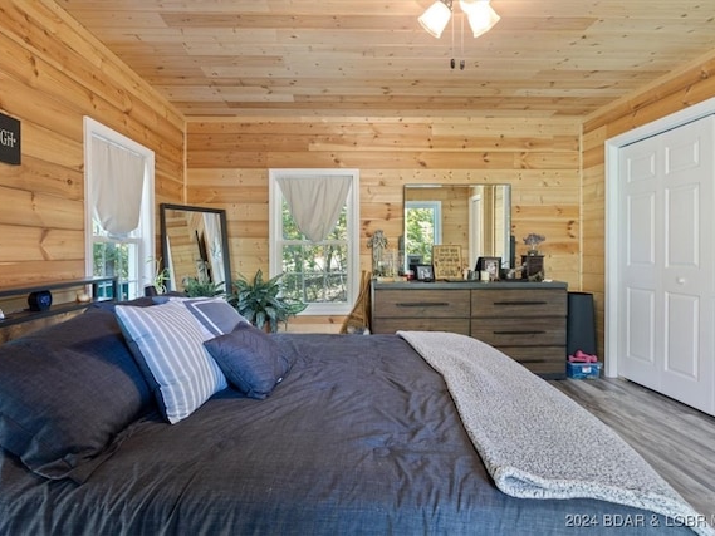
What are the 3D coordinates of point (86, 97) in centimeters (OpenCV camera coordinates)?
(-160, -100, 224)

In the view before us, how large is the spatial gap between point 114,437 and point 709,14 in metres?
3.48

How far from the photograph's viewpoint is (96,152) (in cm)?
237

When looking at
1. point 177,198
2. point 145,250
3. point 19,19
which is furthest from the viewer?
point 177,198

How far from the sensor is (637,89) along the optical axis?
10.8 feet

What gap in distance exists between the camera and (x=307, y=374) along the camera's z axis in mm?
1640

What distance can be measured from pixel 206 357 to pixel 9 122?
1.44m

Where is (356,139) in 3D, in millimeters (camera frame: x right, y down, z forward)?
(-19, -1260, 3858)

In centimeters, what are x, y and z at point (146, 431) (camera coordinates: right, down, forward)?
(-61, 47, 110)

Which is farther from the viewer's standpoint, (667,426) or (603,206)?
(603,206)

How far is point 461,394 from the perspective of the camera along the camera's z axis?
1.35m

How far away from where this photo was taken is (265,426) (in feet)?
3.68

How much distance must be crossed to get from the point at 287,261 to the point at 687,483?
326cm

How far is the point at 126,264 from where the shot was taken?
285 cm

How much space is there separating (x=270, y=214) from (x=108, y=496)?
3.22 meters

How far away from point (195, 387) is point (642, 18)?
3.02m

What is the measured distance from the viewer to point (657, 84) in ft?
10.3

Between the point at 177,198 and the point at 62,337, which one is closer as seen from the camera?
the point at 62,337

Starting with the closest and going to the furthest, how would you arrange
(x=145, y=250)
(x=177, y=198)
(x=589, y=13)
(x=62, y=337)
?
(x=62, y=337)
(x=589, y=13)
(x=145, y=250)
(x=177, y=198)

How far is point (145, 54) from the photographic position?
259 cm

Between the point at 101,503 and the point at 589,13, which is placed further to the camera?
the point at 589,13

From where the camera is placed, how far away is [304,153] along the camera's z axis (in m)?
3.85

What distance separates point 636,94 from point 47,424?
4280mm
